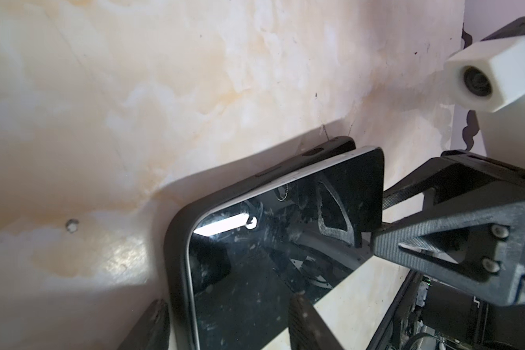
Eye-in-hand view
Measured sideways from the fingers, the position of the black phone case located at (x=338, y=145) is 6.9cm right.
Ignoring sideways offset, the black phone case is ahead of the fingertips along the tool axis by 8.3cm.
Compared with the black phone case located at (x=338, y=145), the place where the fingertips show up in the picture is lower.
